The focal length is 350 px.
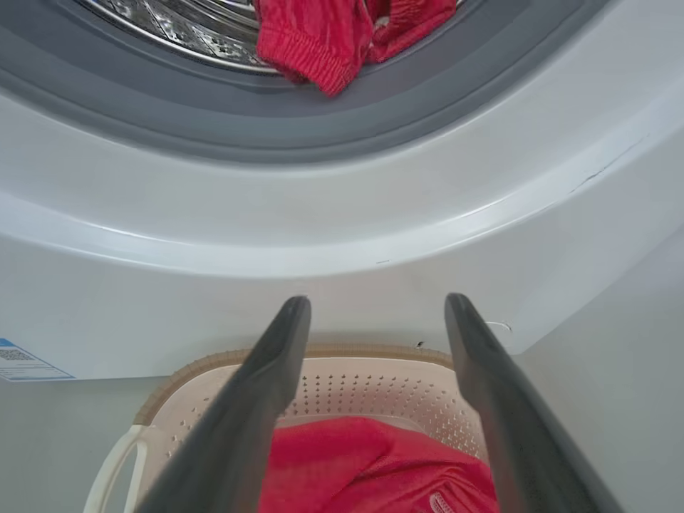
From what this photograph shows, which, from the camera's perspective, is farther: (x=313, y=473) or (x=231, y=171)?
(x=313, y=473)

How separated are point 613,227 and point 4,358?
0.499m

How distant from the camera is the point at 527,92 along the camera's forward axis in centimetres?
15.6

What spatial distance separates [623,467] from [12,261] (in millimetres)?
610

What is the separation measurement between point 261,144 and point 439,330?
0.253 metres

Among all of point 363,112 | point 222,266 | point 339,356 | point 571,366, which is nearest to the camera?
point 363,112

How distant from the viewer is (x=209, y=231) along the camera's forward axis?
224 millimetres

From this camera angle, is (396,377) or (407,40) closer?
(407,40)

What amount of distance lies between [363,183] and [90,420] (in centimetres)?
39.0

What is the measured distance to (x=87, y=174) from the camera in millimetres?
183

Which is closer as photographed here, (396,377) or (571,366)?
(396,377)

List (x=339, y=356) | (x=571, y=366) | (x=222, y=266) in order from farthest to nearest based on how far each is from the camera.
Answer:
(x=571, y=366) → (x=339, y=356) → (x=222, y=266)

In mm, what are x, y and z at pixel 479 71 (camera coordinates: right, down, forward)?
(59, -80, 143)

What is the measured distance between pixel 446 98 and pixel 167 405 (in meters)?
0.301

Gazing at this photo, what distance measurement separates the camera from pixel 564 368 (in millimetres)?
454

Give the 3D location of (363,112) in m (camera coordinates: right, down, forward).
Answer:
(0.011, -0.073, 0.176)

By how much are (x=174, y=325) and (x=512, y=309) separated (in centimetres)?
29.6

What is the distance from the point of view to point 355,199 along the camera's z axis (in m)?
0.210

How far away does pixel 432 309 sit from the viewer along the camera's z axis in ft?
0.998

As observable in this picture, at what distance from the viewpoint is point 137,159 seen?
0.588 feet

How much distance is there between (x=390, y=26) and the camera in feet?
0.595

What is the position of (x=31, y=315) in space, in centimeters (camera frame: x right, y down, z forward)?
(-21.5, 4.1, 25.5)

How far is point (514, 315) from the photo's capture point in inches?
13.24
